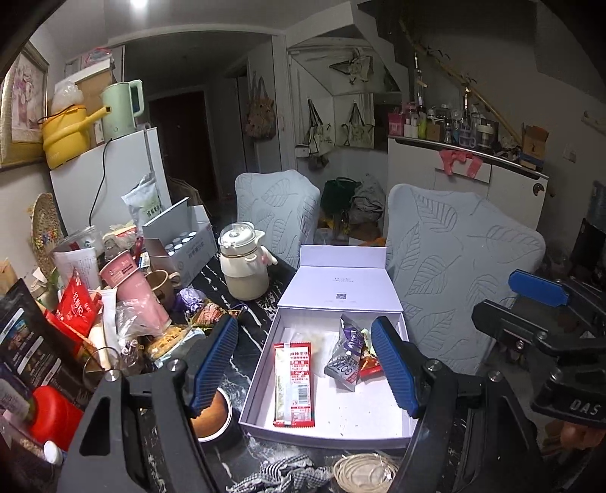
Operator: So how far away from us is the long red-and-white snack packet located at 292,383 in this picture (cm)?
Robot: It's about 30.6 cm away.
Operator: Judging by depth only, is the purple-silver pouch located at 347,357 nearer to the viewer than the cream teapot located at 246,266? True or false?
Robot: True.
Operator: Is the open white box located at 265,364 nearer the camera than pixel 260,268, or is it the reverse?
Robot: Should be the open white box located at 265,364.
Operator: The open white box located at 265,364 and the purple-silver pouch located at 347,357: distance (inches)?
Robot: Looks like 4.9 in.
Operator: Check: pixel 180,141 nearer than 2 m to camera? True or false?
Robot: False.
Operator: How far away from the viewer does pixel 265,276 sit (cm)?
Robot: It's roughly 50.1 cm from the lens.
